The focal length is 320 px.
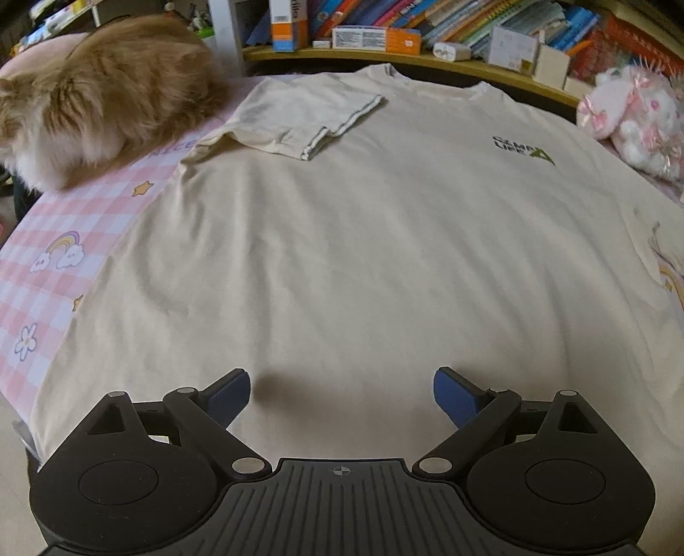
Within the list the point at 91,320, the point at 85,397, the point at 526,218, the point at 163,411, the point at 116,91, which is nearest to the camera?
the point at 163,411

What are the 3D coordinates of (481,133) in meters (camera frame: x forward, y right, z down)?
(0.304, 0.156, -0.182)

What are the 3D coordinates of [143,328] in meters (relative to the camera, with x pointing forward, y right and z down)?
(0.180, -0.132, 0.023)

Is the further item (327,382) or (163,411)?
(327,382)

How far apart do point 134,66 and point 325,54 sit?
0.307 m

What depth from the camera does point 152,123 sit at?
1.008 feet

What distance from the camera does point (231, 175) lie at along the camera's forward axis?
265 millimetres

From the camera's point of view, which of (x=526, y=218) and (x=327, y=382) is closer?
(x=327, y=382)

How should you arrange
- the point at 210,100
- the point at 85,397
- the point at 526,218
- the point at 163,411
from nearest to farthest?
the point at 163,411 → the point at 85,397 → the point at 526,218 → the point at 210,100

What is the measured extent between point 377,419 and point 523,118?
1.395 feet

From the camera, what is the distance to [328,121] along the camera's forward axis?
30.6cm

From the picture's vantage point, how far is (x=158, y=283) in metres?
0.200

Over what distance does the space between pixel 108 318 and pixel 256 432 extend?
0.462ft

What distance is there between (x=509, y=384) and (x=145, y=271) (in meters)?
0.255

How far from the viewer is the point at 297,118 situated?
325 millimetres

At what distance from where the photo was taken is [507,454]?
5.9 cm

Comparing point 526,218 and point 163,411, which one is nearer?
point 163,411

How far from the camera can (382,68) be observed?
15.22 inches

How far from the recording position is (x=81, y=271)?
0.216 meters

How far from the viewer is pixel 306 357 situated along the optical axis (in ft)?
0.553

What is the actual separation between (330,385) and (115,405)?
106 millimetres

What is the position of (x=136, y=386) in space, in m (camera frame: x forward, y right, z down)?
(0.159, -0.126, 0.056)

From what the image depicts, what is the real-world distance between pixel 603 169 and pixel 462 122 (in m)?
0.206
